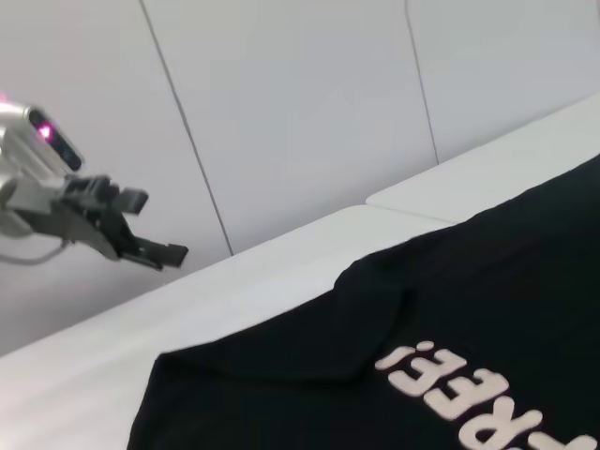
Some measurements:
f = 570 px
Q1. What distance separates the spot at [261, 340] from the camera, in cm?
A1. 53.4 cm

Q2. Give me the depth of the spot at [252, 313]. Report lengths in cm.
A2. 61.4 cm

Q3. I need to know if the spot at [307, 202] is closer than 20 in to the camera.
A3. no

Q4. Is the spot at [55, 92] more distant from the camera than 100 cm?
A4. no

